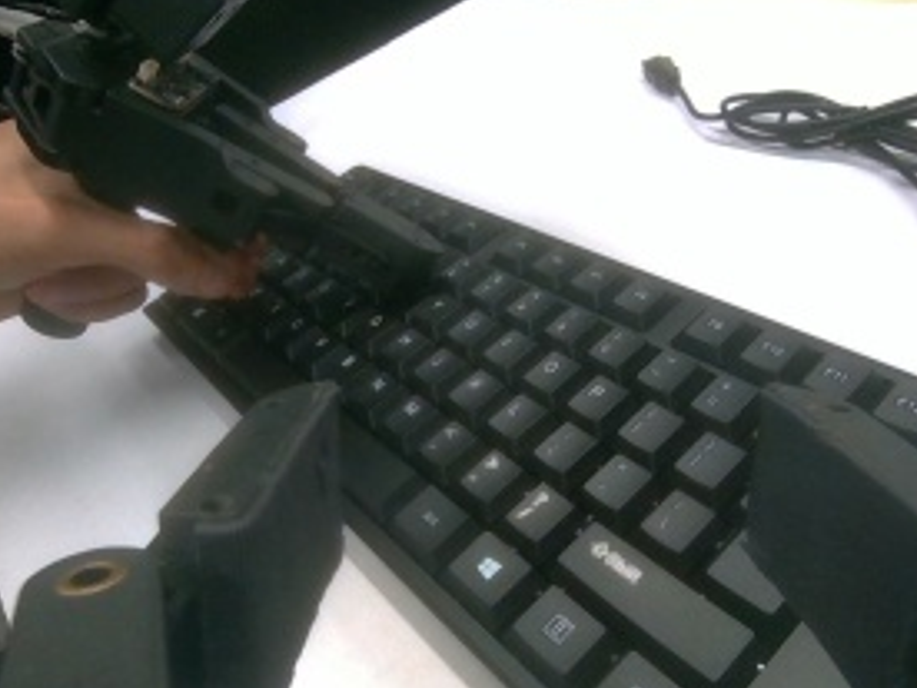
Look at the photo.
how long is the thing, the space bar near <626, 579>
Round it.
~4 centimetres.
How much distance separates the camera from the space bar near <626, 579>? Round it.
~16 centimetres.
